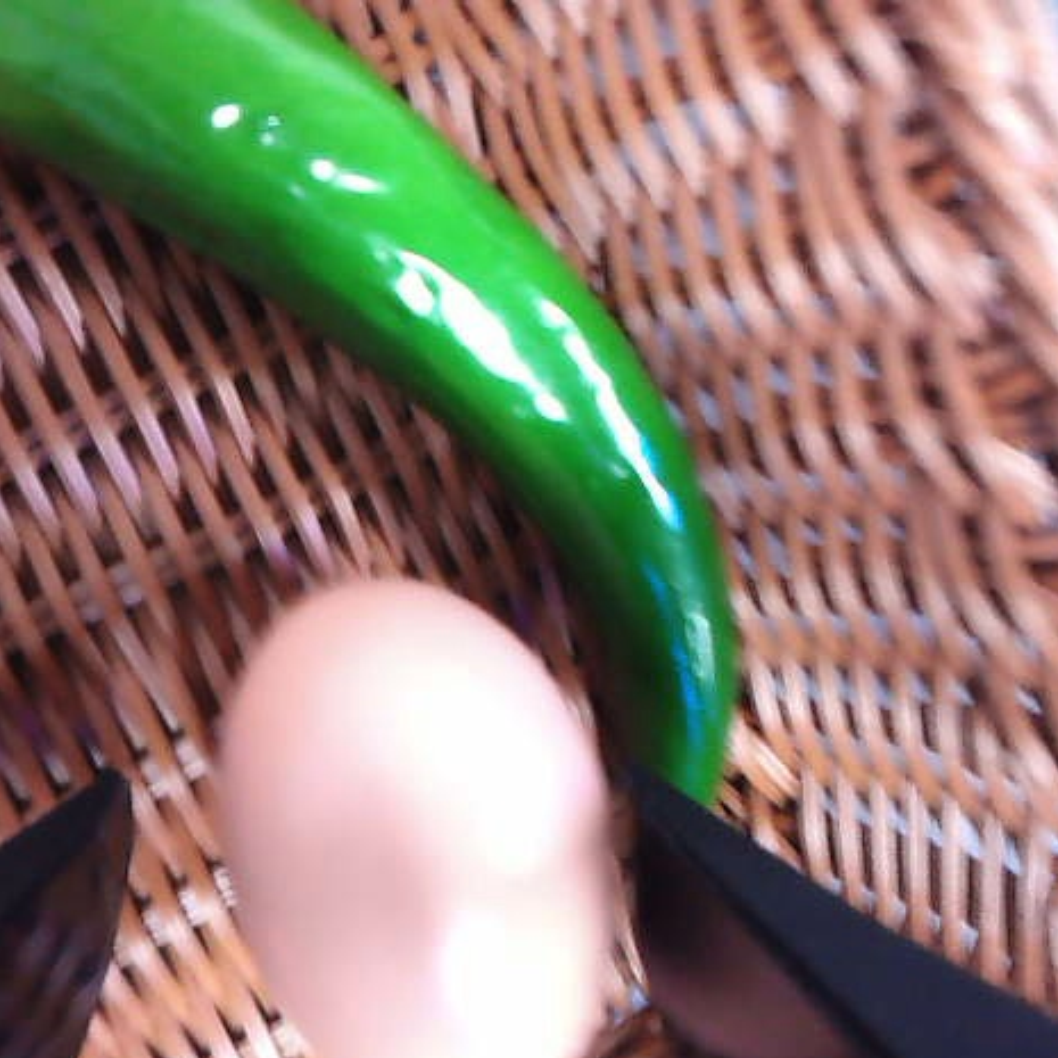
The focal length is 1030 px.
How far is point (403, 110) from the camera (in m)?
0.105
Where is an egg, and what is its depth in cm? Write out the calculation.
Pixel: (412, 790)
Opposite edges: (221, 836), (606, 836)
Apparent span = 606 - 221 = 385 px
Real span ≈ 4.3 cm
Distance from the camera = focal length × real span / apparent span = 1030 × 4.3 / 385 = 11.5 cm
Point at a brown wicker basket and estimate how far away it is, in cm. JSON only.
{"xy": [64, 460], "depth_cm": 13.2}
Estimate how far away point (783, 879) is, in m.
0.096
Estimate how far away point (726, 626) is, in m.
0.132
